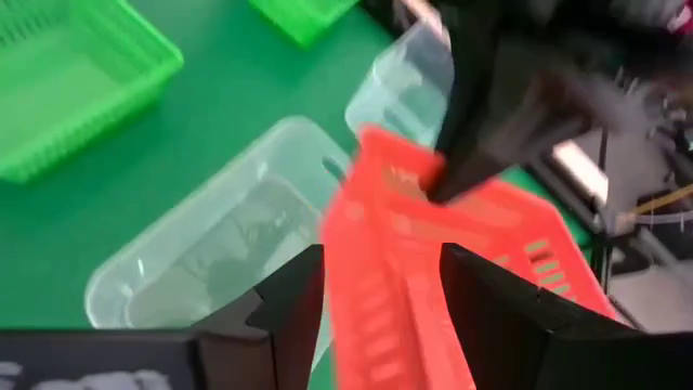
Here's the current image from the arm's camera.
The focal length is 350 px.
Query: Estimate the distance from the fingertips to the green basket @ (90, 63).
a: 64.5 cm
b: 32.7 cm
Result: b
